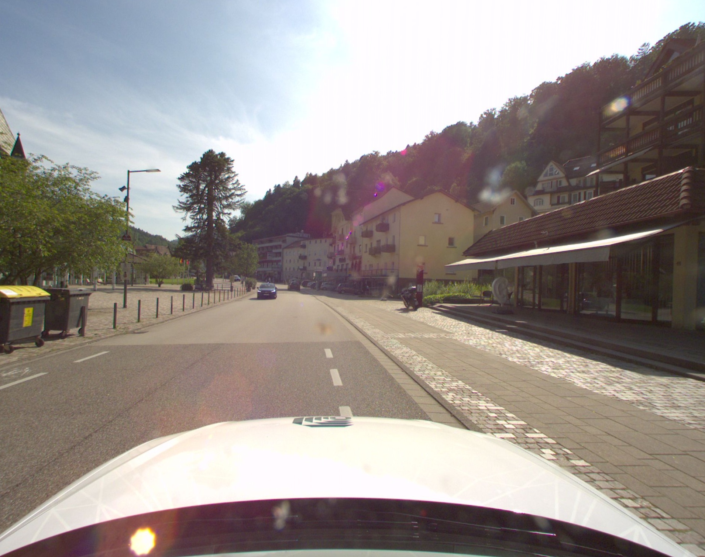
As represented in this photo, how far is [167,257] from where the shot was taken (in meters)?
47.8

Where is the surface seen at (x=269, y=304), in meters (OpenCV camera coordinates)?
(-6.16, 1.89, 25.61)

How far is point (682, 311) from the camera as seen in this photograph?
11.1m

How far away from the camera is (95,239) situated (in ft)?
41.8

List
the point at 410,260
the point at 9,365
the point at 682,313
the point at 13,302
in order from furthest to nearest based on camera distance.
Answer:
1. the point at 410,260
2. the point at 682,313
3. the point at 13,302
4. the point at 9,365

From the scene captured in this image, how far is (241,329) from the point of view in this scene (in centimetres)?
1185

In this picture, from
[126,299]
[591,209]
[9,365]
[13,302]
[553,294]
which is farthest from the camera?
[126,299]

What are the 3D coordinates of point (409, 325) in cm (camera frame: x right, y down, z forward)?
(201, 171, 1345)

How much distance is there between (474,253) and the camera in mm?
21793

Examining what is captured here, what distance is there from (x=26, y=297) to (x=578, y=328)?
1456cm

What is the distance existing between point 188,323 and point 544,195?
7307cm

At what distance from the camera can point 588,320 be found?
43.7 feet

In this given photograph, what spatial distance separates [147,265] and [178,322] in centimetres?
3752

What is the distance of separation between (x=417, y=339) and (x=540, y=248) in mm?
7893

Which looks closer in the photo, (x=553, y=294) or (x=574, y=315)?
(x=574, y=315)

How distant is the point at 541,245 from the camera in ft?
53.2

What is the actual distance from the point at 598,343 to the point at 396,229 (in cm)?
4283

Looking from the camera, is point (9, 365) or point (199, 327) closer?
point (9, 365)

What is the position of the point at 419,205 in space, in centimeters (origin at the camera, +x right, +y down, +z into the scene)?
(896, -989, 5045)

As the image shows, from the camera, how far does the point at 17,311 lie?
7.21 m

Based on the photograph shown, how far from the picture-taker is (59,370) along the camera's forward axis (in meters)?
6.04

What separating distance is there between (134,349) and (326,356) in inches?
185

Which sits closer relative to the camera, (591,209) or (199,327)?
(199,327)
